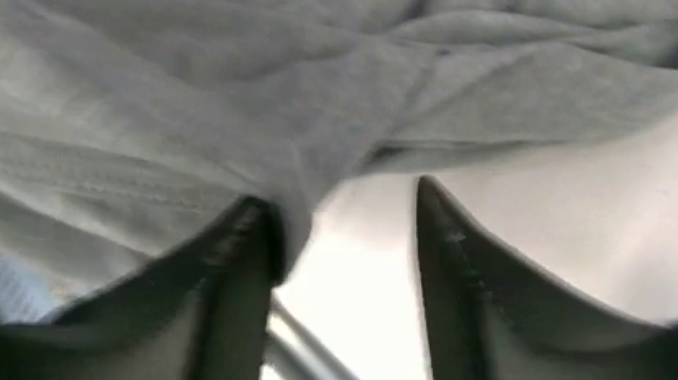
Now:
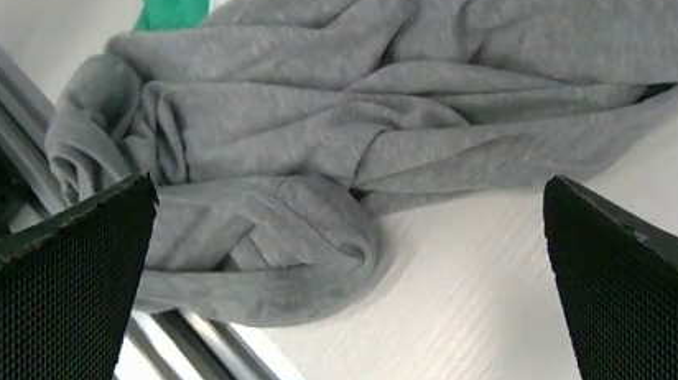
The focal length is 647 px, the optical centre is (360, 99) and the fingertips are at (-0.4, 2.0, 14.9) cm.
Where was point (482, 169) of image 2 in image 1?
[534, 114]
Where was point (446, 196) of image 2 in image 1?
[495, 149]
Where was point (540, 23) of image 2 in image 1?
out of view
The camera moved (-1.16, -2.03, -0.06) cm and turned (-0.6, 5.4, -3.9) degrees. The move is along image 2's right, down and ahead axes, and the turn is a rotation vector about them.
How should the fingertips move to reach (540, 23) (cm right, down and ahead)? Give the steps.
In image 1: out of view, so can't triangulate
Estimated depth ~ 29.0 cm
Right of the camera = (x - centre x) * depth / focal length = (540 - 360) * 29.0 / 647 = 8.1 cm
Down from the camera = (y - centre y) * depth / focal length = (23 - 99) * 29.0 / 647 = -3.4 cm
Offset = (right, down, depth) - fingertips = (8.1, -3.4, 29.0) - (-0.4, 2.0, 14.9) = (8.5, -5.4, 14.1) cm
Between the fingers? no
